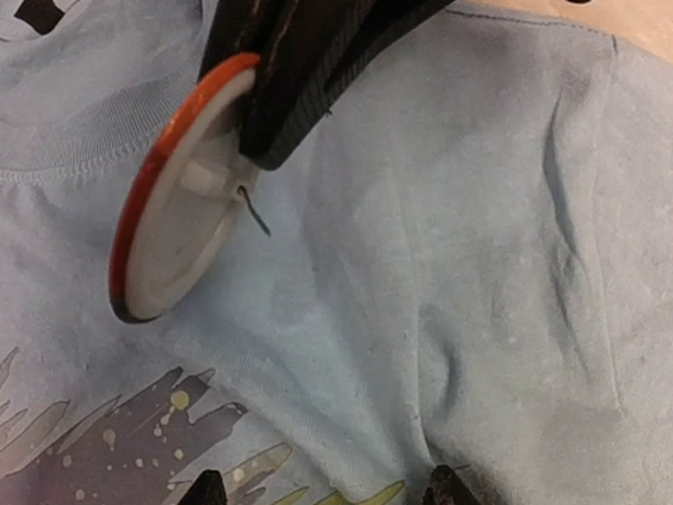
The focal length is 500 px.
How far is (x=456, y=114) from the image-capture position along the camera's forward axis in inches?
5.21

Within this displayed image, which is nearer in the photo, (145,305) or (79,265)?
(145,305)

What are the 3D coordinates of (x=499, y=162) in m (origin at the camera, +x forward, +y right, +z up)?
(0.126, 0.043, 0.024)

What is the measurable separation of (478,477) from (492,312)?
0.039 m

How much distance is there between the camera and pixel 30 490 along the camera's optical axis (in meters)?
0.107

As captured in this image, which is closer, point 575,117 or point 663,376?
point 663,376

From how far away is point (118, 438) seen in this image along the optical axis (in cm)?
11.1

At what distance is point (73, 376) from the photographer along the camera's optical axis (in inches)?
4.62

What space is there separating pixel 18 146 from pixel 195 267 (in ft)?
0.389

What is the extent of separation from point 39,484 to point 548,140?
16.8 cm

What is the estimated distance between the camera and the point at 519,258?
116mm

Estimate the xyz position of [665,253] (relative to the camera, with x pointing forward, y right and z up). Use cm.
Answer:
(11.2, 8.8, 0.0)

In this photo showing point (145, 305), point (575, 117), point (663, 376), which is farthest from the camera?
point (575, 117)

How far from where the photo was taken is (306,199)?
127mm

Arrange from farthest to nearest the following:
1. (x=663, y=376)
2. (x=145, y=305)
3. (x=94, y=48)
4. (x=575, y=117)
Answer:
(x=94, y=48) > (x=575, y=117) > (x=663, y=376) > (x=145, y=305)

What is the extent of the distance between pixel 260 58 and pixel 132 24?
13.0 centimetres

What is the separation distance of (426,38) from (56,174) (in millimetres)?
125

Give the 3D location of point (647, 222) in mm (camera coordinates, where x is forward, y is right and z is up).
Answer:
(116, 84, 8)

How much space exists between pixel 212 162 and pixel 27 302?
0.331 ft

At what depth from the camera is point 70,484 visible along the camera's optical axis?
0.107 metres

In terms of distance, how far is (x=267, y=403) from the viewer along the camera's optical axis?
11.1 cm

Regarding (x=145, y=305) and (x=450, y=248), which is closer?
(x=145, y=305)

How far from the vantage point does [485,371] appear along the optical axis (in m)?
0.108
